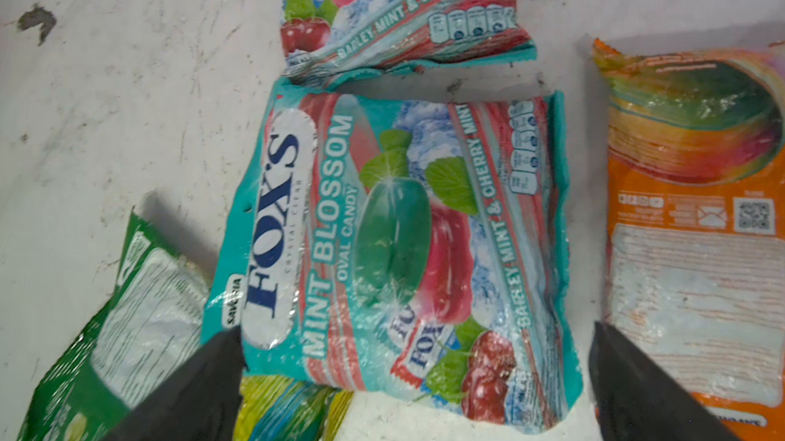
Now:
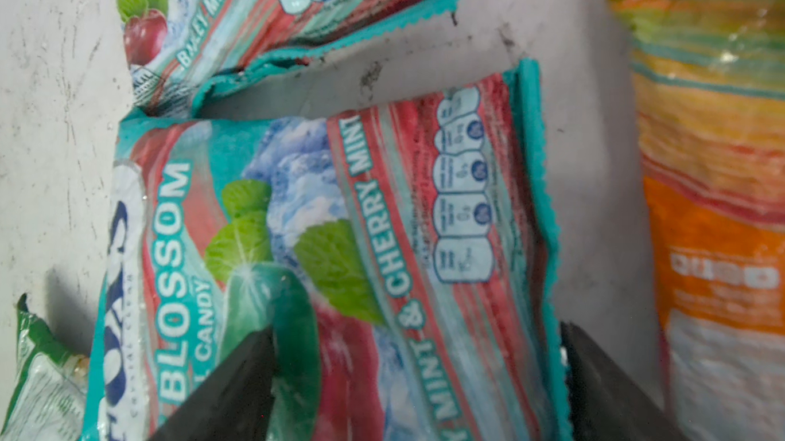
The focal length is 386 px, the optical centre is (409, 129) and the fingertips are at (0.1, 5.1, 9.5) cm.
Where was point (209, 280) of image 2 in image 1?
[358, 187]
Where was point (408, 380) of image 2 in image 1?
[488, 242]
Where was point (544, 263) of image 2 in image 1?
[558, 195]
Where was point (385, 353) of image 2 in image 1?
[475, 230]
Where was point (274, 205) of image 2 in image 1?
[412, 146]
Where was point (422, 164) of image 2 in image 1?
[505, 133]
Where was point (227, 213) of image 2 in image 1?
[381, 147]
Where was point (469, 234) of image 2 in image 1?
[527, 170]
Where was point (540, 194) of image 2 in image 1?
[561, 157]
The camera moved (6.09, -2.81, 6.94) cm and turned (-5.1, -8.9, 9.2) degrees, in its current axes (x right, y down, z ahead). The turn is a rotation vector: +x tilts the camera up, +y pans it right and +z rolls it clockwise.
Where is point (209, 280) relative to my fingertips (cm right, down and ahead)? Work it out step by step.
Match in image 1: (358, 187)
Lens distortion: small
Corrected for the turn = (358, 187) rotated by (5.1, 8.9, -9.2) degrees = (425, 155)
Disparity in x = 425 − 209 = 216 px
Pixels from centre = 425 − 409 = 16 px
Depth = (focal length × move right − pixels from centre × move ahead) / disparity = (386 × 6.09 − 16 × 6.94) / 216 = (2350.74 − 111.04) / 216 = 2239.7 / 216 = 10.4 cm
Right of the camera ≈ -5.4 cm
Down from the camera ≈ 3.8 cm
Offset = (right, down, depth) − fingertips = (-5.4, 3.8, 10.4) − (0.1, 5.1, 9.5) = (-5.5, -1.3, 0.9) cm
Is that point where the fingertips would close? no
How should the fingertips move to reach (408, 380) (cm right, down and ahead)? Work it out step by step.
Match in image 1: (488, 242)
Lens distortion: small
Corrected for the turn = (488, 242) rotated by (5.1, 8.9, -9.2) degrees = (566, 191)
Disparity in y = 191 − 380 = -189 px
Pixels from centre = 191 − 129 = 62 px
Depth = (focal length × move down − pixels from centre × move ahead) / disparity = (386 × (-2.81) − 62 × 6.94) / (-189) = (-1084.66 − 430.28) / (-189) = -1514.94 / (-189) = 8.0 cm
Right of the camera ≈ 0.0 cm
Down from the camera ≈ 4.9 cm
Offset = (right, down, depth) − fingertips = (0.0, 4.9, 8.0) − (0.1, 5.1, 9.5) = (-0.1, -0.2, -1.5) cm
Is that point where the fingertips would close? yes
